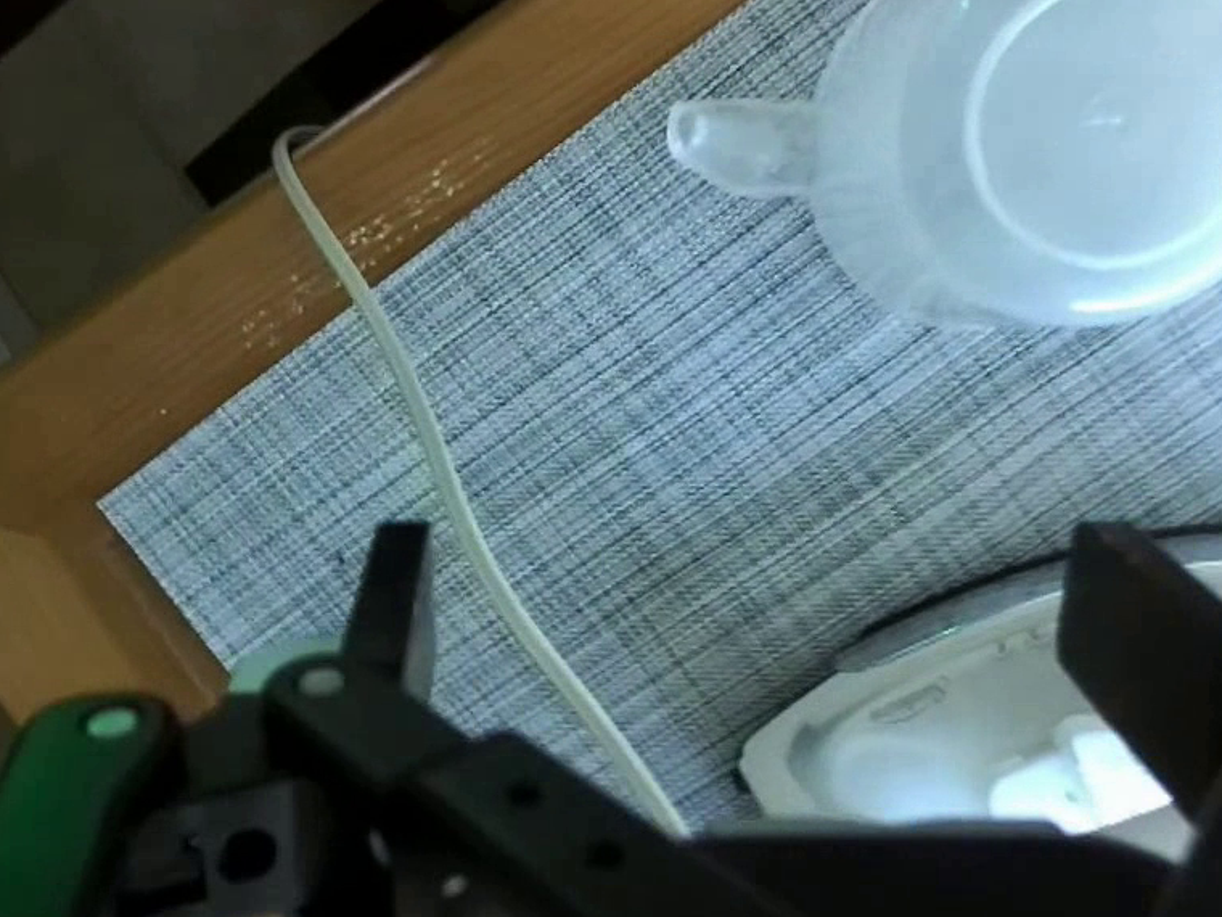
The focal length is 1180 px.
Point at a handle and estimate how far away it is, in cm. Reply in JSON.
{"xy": [743, 147], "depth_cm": 41.6}
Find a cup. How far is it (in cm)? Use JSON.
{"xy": [1119, 118], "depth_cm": 30.3}
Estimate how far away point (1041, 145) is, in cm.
30.7
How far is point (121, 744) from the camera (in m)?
0.104
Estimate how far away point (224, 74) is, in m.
1.082
